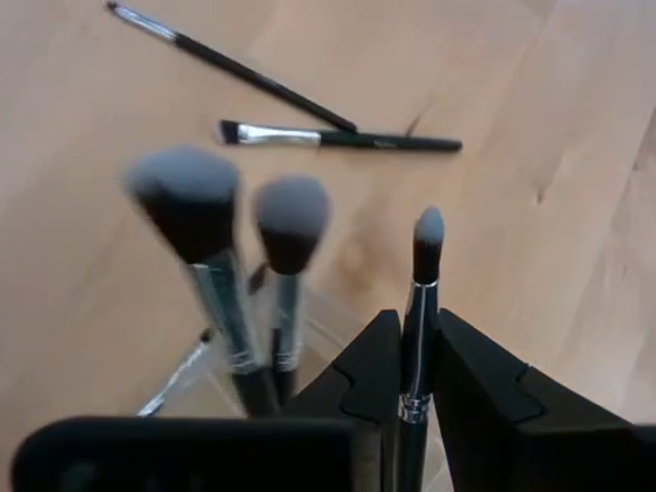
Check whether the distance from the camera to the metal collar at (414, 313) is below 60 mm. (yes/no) No.
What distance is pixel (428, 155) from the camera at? 252 mm from the camera.
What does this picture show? A black gripper is closed around a brush, with several other brushes standing and lying around it on a wooden surface.
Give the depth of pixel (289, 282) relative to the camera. I'd estimate 130 mm.
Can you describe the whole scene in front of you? You are looking down at a pale wooden surface with your black gripper at the bottom of the view, its jaws around an upright brush. To the left, two fluffier brushes with dark and grey bristles stand upright, apparently in a see-through container, with parts of other brushes behind them. Two slim dark-handled brushes lie on the wood farther away.
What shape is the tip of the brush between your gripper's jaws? It is a narrow, rounded taper, a bit like a bullet.
